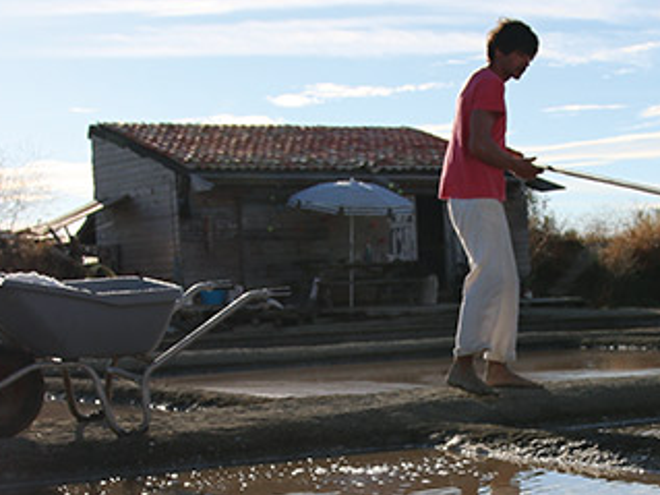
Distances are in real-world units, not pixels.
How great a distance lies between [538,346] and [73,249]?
1312 centimetres

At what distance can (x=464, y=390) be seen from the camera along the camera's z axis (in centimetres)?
673

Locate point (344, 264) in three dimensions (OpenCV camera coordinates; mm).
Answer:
(221, 241, 22589)

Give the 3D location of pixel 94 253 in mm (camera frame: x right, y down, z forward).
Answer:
(-3759, 100, 25416)

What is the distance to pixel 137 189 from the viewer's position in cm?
2452

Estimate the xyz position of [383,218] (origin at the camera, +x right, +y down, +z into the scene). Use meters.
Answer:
(0.84, -0.45, 24.07)

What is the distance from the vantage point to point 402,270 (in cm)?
2431

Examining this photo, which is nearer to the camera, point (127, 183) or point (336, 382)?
point (336, 382)

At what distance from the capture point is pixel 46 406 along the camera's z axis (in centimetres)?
867

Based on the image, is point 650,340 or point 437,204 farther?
point 437,204

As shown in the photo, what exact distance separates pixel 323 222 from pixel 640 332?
1120 cm

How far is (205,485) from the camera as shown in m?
5.07

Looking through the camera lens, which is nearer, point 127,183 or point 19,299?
point 19,299

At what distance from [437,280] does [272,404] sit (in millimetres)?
17403

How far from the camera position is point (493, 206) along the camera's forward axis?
21.2 ft

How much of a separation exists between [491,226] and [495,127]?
43cm

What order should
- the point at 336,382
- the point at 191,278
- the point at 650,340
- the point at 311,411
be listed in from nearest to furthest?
the point at 311,411, the point at 336,382, the point at 650,340, the point at 191,278

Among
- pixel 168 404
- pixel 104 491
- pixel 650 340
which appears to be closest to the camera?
pixel 104 491

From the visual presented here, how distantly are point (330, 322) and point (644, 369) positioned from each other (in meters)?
9.26

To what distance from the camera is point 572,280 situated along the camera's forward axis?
25.1m

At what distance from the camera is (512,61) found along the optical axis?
21.6ft

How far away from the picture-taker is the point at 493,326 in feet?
21.6

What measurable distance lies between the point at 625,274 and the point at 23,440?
19.0 m
